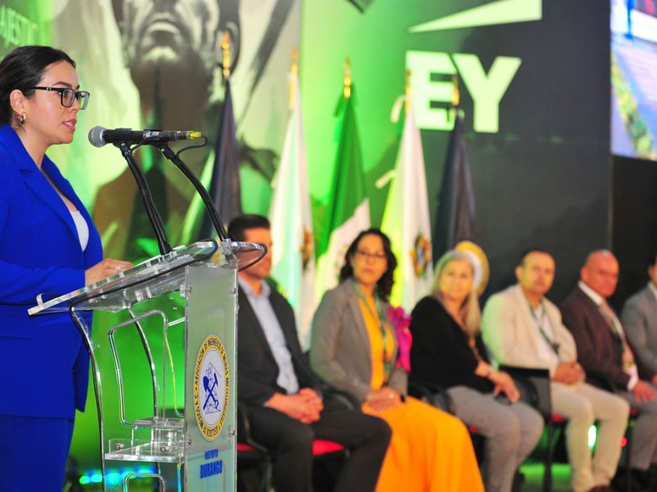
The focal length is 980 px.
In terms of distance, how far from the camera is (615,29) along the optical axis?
7.74m

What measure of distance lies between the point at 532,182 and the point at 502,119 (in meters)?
0.53

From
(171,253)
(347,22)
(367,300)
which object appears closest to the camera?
(171,253)

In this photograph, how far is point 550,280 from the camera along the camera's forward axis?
638 cm

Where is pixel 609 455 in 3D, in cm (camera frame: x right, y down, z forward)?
(170, 127, 601)

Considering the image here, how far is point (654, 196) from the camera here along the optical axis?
7911mm

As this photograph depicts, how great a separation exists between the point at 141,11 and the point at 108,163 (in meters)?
0.92

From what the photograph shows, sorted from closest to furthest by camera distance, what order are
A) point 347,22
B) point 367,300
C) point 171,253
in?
point 171,253, point 367,300, point 347,22

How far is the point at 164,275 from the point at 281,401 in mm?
2643

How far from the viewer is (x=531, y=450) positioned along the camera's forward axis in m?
5.53

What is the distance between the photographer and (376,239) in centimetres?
538

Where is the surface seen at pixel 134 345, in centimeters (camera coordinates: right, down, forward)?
(-45, 23, 224)

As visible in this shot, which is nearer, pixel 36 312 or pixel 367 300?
pixel 36 312

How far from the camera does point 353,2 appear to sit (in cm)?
689

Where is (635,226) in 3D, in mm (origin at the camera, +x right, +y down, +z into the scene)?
(2399, -153, 7771)

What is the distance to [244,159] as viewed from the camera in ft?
20.4

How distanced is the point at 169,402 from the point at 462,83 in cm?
532

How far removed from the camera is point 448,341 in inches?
221

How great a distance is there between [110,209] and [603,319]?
3.34 meters

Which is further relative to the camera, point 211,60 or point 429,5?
point 429,5

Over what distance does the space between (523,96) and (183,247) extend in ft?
18.8

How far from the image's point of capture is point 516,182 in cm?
736

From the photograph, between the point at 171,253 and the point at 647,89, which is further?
the point at 647,89
